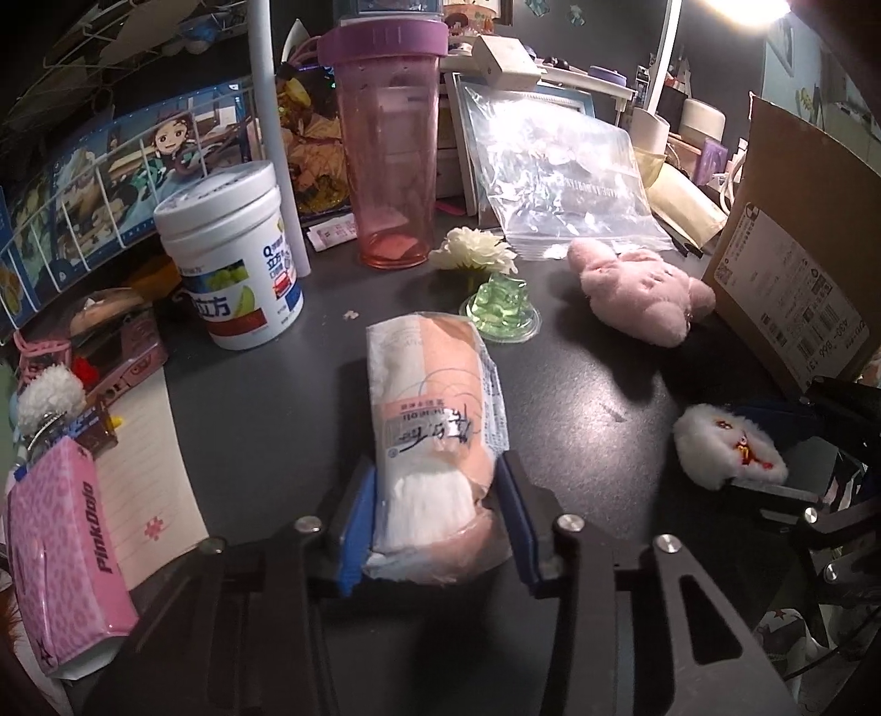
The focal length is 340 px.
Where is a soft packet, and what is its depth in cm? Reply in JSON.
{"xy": [435, 396], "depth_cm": 11.7}
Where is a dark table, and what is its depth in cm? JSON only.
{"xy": [265, 419], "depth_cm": 14.6}
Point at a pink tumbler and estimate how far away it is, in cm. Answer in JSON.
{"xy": [386, 159], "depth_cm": 16.9}
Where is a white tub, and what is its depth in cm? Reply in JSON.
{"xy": [237, 264], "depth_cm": 13.9}
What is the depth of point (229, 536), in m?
0.107
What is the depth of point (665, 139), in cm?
32.7
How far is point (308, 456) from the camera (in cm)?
13.5
